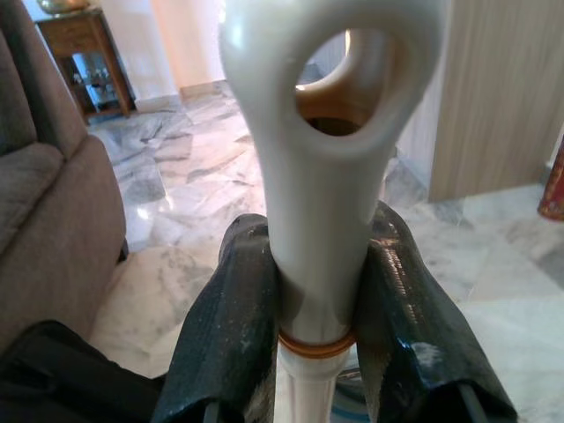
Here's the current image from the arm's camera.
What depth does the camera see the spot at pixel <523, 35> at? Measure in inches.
40.2in.
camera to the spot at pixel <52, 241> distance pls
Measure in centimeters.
83.0cm.
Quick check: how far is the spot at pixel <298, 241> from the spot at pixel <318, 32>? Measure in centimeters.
4.2cm.
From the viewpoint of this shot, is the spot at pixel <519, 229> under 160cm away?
Yep.
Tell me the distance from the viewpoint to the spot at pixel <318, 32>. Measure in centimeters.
7.2cm.
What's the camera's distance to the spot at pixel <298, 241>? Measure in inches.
2.6in.
